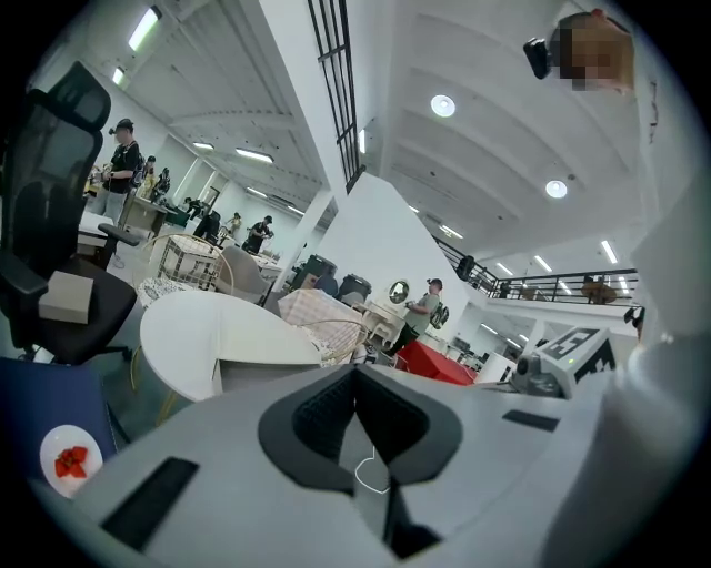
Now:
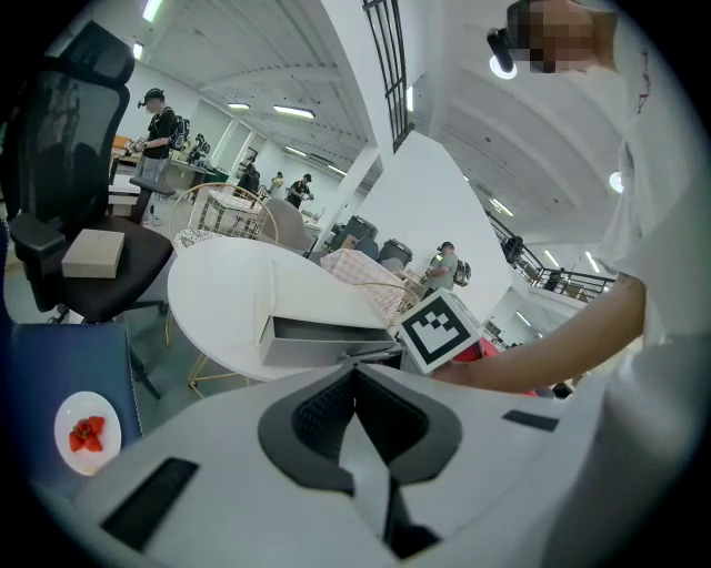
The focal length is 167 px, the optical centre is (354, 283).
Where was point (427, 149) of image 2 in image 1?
[377, 188]
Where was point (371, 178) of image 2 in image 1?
[328, 217]
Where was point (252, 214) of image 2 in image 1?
[211, 259]
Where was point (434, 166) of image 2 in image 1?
[385, 203]
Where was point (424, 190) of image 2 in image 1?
[377, 226]
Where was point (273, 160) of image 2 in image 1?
[235, 200]
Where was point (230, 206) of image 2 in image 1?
[190, 251]
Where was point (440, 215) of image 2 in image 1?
[393, 247]
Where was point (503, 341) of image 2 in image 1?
[475, 353]
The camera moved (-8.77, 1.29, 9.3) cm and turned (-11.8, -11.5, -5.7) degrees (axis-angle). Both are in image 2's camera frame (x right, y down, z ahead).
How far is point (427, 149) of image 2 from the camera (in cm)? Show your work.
Match in image 1: (377, 188)
Lens distortion: too large to triangulate
Depth ~ 310.1 cm
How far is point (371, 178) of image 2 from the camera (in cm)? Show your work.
Match in image 1: (328, 217)
Lens distortion: too large to triangulate
Depth ~ 477.3 cm
